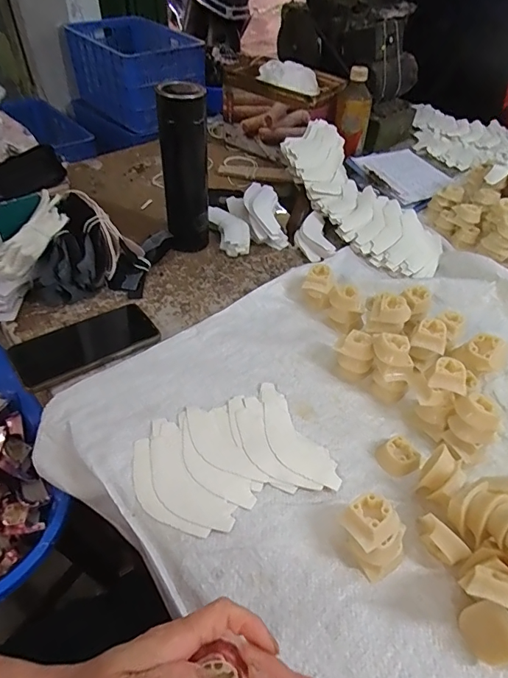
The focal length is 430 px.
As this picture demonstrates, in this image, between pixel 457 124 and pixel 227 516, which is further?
pixel 457 124

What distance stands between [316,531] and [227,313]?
0.30 meters

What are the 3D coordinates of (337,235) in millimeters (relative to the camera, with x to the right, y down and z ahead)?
(143, -176, 737)

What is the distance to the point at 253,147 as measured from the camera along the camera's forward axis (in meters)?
0.95

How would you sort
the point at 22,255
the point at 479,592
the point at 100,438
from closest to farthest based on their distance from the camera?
the point at 479,592, the point at 100,438, the point at 22,255

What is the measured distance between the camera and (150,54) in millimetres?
1915

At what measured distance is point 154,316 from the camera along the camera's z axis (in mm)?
577

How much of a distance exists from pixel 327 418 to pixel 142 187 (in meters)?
0.60

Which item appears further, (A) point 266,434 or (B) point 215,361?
(B) point 215,361

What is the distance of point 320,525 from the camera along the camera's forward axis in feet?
1.28

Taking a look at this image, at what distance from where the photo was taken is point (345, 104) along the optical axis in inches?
32.89

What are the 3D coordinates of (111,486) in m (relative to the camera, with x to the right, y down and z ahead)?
(-0.134, 0.138, 0.403)

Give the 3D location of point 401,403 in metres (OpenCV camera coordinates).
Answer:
(0.173, 0.075, 0.500)

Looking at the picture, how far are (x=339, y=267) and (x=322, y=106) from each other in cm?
37.9

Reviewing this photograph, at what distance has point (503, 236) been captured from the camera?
678mm

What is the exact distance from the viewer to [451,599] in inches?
13.91

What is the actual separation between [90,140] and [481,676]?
2.17 m

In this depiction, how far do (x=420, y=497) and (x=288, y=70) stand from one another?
0.83m

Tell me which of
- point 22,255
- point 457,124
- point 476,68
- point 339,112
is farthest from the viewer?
point 476,68

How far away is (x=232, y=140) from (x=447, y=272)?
1.916 ft

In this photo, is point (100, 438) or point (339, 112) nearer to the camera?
point (100, 438)

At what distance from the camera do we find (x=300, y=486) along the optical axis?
1.360 feet

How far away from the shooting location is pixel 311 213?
752 mm
